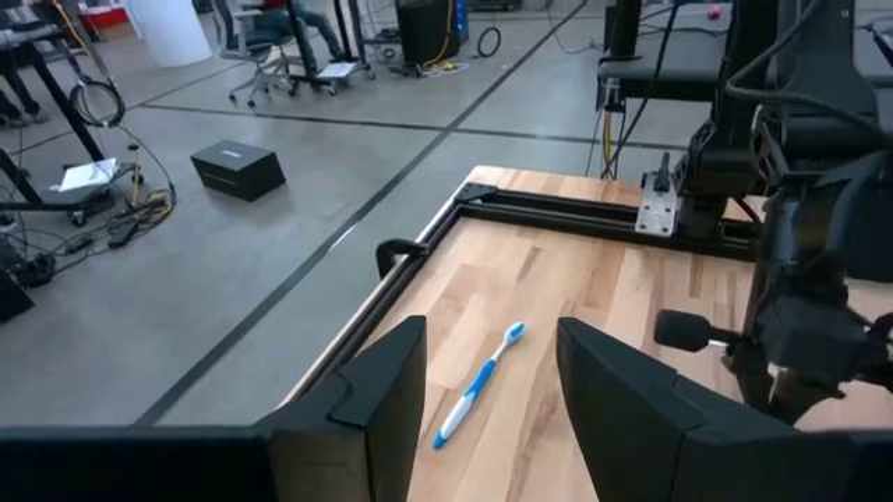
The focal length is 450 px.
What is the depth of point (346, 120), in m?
3.586
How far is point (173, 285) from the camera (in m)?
2.131
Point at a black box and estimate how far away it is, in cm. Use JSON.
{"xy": [237, 168], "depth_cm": 259.7}
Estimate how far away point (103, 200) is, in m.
2.827
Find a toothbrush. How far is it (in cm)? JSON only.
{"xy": [516, 329], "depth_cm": 54.0}
